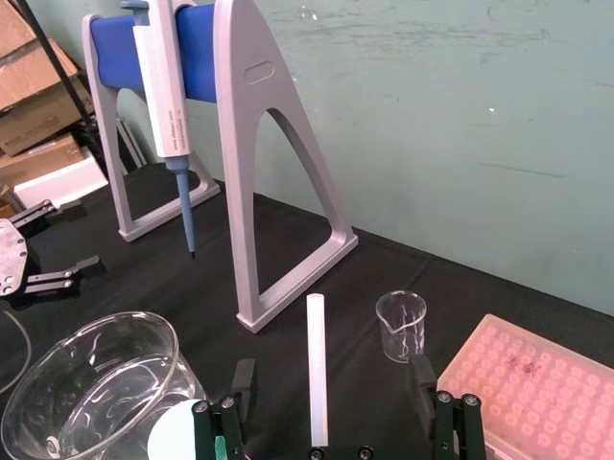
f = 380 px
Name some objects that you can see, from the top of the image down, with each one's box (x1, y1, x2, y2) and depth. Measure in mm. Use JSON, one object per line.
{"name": "pipette stand", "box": [83, 0, 358, 333], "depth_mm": 260}
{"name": "white blue pipette", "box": [121, 0, 196, 257], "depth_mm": 284}
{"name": "pipette stand", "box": [83, 15, 221, 242], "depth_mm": 455}
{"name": "cardboard box", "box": [0, 40, 78, 110], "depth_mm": 1351}
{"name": "cardboard box", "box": [0, 79, 94, 155], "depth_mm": 1429}
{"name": "cardboard box", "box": [0, 134, 83, 187], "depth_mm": 1443}
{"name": "cardboard box", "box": [14, 149, 107, 207], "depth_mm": 1456}
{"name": "small glass beaker", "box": [376, 290, 427, 363], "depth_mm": 320}
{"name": "small glass beaker", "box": [1, 312, 205, 460], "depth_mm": 246}
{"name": "pink pipette tip box", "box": [438, 314, 614, 460], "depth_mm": 224}
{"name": "white round object", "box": [147, 400, 200, 460], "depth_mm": 168}

